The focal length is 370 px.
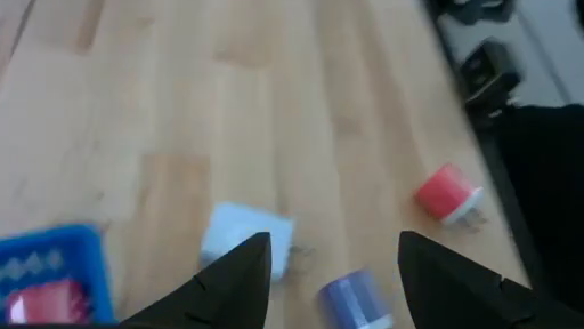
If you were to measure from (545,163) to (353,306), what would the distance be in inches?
20.15

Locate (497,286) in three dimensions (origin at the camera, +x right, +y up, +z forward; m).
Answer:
(0.040, -0.023, 0.068)

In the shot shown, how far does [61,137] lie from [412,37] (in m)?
0.33

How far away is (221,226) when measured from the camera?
202 mm

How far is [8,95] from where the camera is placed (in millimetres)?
235

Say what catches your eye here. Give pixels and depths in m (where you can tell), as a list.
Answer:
- white block (244, 233)
- purple block (353, 306): 0.190 m

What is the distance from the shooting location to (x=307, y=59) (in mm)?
325

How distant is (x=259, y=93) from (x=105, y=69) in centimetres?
10.9

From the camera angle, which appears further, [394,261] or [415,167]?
[415,167]

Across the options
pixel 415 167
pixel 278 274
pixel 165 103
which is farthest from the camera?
pixel 415 167

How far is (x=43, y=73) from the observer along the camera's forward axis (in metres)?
0.25

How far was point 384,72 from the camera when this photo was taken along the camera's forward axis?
0.34m

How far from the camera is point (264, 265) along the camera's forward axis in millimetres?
89

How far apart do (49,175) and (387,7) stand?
35.8 centimetres

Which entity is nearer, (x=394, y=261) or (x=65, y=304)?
(x=65, y=304)

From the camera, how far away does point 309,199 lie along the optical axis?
25.0cm

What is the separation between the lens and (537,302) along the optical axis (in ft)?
0.20

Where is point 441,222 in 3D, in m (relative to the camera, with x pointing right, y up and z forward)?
(0.110, -0.042, 0.265)
